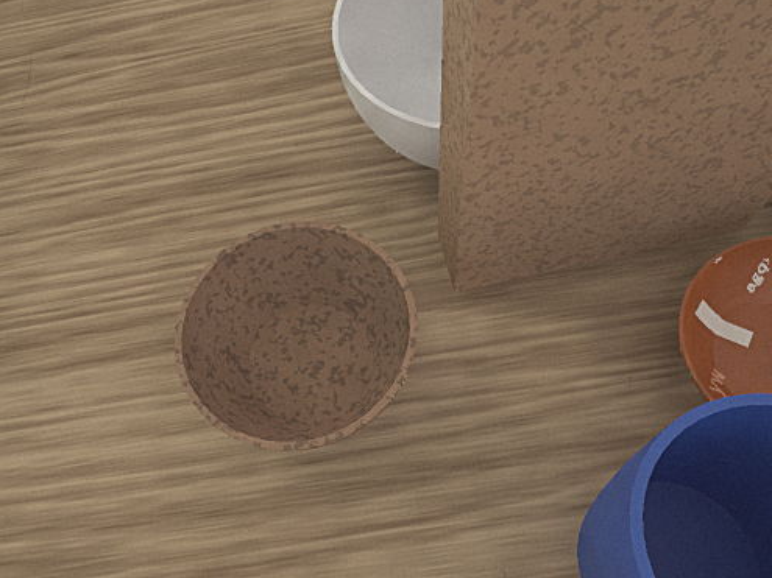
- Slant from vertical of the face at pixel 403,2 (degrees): 20
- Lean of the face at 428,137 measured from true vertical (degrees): 4
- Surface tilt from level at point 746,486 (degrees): 85
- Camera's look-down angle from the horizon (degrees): 64
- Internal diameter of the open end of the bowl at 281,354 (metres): 0.091
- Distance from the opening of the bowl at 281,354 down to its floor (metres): 0.040
